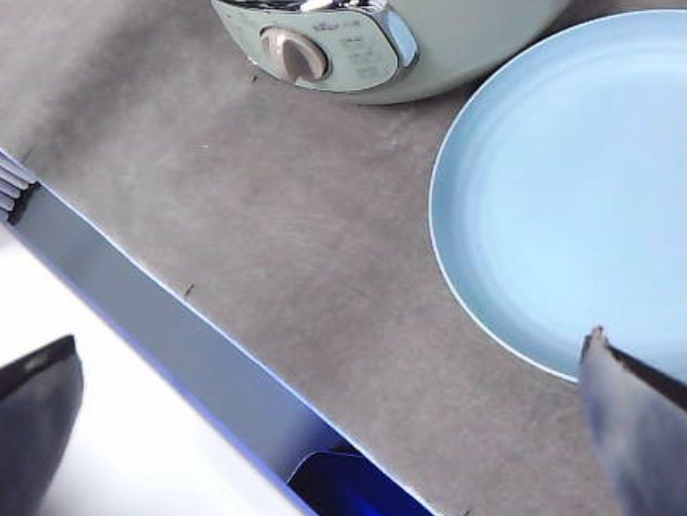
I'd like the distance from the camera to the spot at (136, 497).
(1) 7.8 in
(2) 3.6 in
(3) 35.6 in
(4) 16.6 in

4

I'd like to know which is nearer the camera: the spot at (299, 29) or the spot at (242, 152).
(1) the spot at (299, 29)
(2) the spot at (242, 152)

1

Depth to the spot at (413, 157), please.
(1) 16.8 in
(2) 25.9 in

1

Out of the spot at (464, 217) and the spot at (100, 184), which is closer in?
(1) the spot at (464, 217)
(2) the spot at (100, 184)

1

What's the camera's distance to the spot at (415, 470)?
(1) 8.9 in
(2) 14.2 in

2

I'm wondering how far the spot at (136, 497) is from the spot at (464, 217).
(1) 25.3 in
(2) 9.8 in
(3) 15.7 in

2

